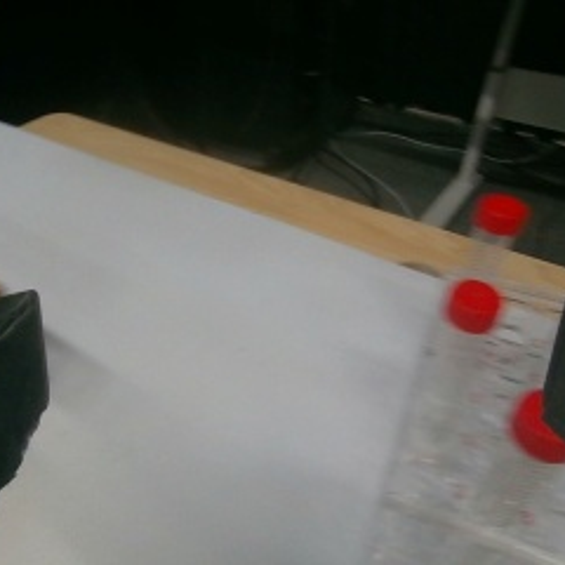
- Tell me how wide the glossy red cap near column 504, row 210 is.
Options: 47 mm | 99 mm | 11 mm | 22 mm
- 22 mm
- Report the depth value at the glossy red cap near column 504, row 210.
Options: 121 mm | 242 mm
- 242 mm
